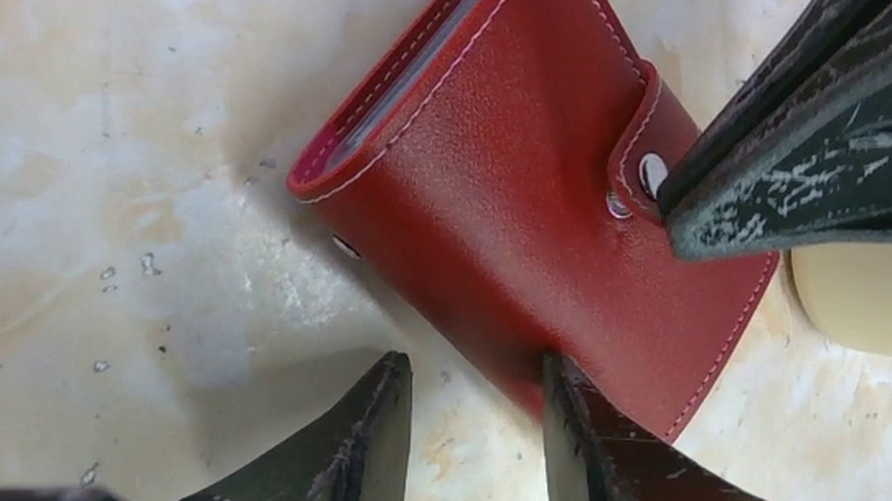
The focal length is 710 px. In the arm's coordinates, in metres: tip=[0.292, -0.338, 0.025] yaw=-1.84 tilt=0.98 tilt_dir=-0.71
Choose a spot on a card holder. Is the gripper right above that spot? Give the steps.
Card holder: pixel (488, 155)
Where the gripper would land: (473, 371)
Gap right in the image ≈ -0.008 m (as if seen from straight overhead; perspective puts the point's pixel right of the landing spot)
Gap up in the image ≈ 0.041 m
Image right, in the arm's axes = (cos(yaw), sin(yaw)) = (cos(-1.84), sin(-1.84)) = (-0.266, -0.964)
Image up, in the arm's axes = (-sin(yaw), cos(yaw)) = (0.964, -0.266)
Move = gap right × image right + gap up × image up = -0.008 × (-0.266, -0.964) + 0.041 × (0.964, -0.266) = (0.042, -0.003) m
Target = tip + move = (0.292, -0.338) + (0.042, -0.003) = (0.334, -0.341) m
Distance to move = √(0.042² + (-0.003)²) = 0.042 m
Lined up (within 0.02 m)? 0.042 ≥ 0.02, so no
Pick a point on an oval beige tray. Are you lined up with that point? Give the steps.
Oval beige tray: pixel (856, 279)
Where the gripper would land: (473, 371)
Gap right in the image ≈ 0.124 m
Gap up in the image ≈ 0.018 m
Image right, in the arm's axes = (cos(yaw), sin(yaw)) = (cos(-1.84), sin(-1.84)) = (-0.266, -0.964)
Image up, in the arm's axes = (-sin(yaw), cos(yaw)) = (0.964, -0.266)
Move = gap right × image right + gap up × image up = 0.124 × (-0.266, -0.964) + 0.018 × (0.964, -0.266) = (-0.016, -0.124) m
Target = tip + move = (0.292, -0.338) + (-0.016, -0.124) = (0.276, -0.462) m
Distance to move = √((-0.016)² + (-0.124)²) = 0.125 m
Lined up (within 0.02 m)? 0.125 ≥ 0.02, so no
